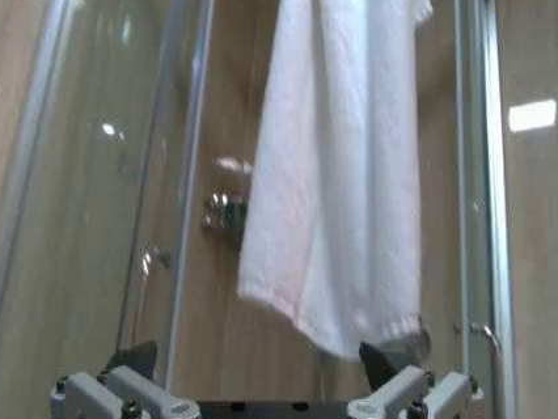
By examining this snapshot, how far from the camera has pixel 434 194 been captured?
135.4 centimetres

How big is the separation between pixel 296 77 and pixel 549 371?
891mm

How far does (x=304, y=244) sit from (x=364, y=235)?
3.03 inches

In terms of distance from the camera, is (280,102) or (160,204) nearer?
(280,102)

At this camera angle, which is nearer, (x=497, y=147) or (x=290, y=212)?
(x=290, y=212)

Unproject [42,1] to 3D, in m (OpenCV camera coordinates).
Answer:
(-0.558, -0.368, 0.948)

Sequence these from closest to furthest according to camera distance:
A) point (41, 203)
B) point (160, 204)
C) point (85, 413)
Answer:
point (85, 413) < point (160, 204) < point (41, 203)

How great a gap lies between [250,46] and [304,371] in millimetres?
987

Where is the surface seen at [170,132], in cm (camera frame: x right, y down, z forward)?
(-18.5, -9.8, 70.6)

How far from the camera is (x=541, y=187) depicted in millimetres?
1196

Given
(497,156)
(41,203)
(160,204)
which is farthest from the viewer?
(497,156)

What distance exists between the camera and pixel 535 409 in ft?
3.515

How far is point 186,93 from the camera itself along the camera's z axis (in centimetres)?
72.2

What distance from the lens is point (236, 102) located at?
163.0 cm

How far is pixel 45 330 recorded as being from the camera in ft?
2.649

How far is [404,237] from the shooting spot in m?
0.495

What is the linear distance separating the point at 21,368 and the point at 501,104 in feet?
4.410

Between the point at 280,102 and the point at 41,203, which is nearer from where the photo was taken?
the point at 280,102

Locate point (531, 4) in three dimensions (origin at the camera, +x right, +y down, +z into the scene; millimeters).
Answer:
(742, -457, 1340)

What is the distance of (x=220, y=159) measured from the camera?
1.522 m

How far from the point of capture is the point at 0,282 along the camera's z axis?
2.593 ft

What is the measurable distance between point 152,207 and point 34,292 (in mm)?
361

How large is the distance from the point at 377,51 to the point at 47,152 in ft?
2.370
